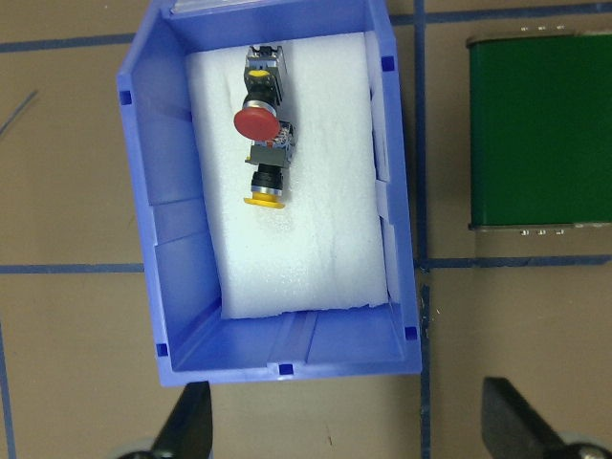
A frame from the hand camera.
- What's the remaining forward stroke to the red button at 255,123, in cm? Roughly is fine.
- 23 cm ahead.
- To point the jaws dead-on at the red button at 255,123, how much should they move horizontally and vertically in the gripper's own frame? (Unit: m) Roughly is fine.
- It's 0.06 m to the left and 0.12 m up in the gripper's frame.
